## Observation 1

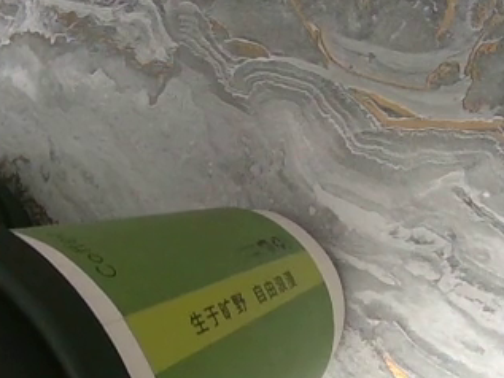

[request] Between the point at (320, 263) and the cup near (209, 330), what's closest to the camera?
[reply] the cup near (209, 330)
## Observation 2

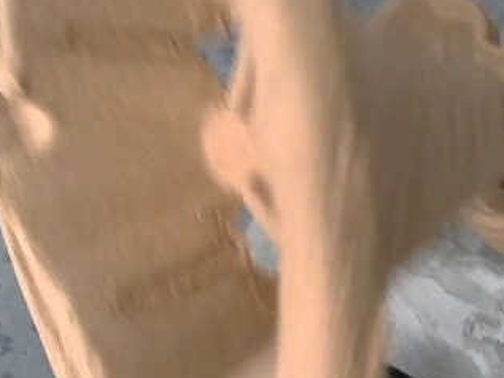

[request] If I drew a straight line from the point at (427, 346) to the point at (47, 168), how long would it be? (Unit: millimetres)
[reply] 405 millimeters
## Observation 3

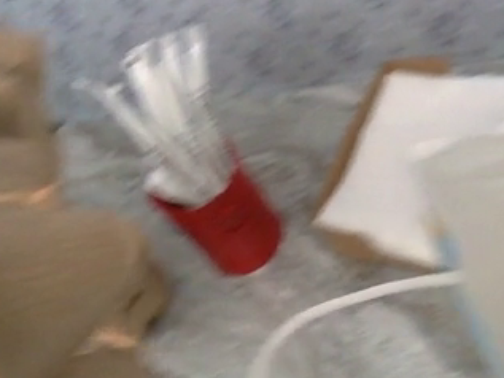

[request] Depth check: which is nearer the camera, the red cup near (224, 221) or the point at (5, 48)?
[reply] the point at (5, 48)
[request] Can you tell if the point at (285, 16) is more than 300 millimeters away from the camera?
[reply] yep
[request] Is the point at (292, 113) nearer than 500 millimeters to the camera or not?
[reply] nope
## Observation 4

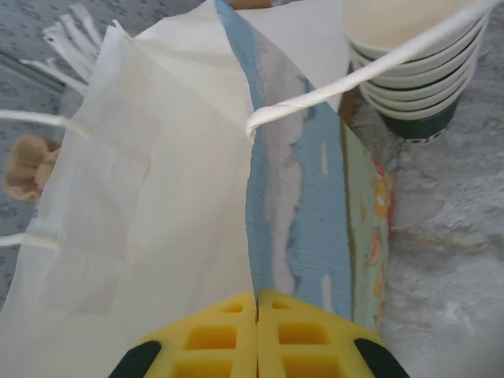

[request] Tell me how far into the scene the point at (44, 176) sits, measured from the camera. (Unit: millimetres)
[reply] 468 millimeters
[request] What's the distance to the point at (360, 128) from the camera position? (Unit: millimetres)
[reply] 382 millimeters
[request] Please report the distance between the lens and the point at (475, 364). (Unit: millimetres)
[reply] 276 millimeters
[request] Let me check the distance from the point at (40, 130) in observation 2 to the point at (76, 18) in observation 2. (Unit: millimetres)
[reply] 24 millimeters
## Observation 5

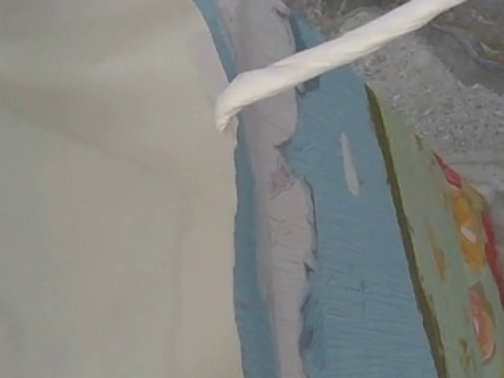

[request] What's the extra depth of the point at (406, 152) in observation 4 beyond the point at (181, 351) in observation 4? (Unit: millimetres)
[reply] 288 millimeters
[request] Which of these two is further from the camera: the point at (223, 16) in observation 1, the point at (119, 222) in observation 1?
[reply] the point at (223, 16) in observation 1
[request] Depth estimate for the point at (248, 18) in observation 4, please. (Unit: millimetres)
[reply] 467 millimeters
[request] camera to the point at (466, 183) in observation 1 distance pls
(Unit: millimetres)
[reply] 174 millimeters
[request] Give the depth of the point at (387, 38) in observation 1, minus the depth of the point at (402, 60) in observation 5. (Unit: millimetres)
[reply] -203 millimeters
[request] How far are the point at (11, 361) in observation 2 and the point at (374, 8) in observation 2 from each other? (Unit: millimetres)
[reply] 602 millimeters
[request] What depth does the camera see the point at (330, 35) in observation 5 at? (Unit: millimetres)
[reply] 423 millimeters
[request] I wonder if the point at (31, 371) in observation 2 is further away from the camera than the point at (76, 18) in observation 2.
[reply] yep
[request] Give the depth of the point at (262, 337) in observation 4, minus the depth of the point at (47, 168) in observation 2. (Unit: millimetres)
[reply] -59 millimeters
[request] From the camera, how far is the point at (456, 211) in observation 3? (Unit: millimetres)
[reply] 327 millimeters
